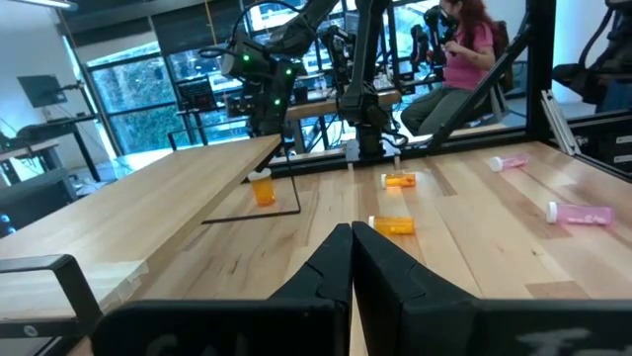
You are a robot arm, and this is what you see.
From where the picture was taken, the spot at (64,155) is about 374.9 cm away.
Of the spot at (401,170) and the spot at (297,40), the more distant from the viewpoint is the spot at (401,170).
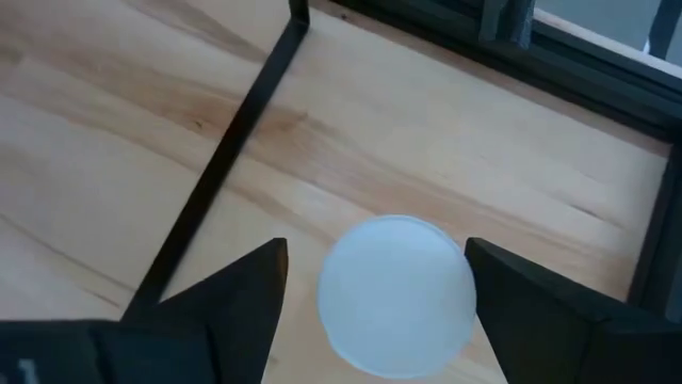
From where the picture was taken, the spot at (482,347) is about 16.0 cm away.
